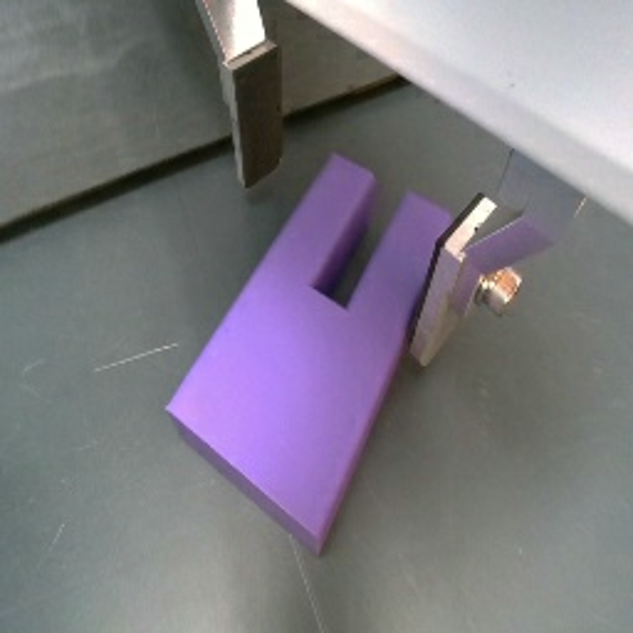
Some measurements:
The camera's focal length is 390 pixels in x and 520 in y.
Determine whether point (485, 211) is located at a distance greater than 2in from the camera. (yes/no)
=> yes
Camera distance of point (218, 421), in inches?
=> The camera is separated from point (218, 421) by 4.6in.
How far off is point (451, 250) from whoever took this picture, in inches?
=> Relative to the camera, point (451, 250) sits at a depth of 4.2in.
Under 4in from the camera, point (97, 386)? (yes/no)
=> no
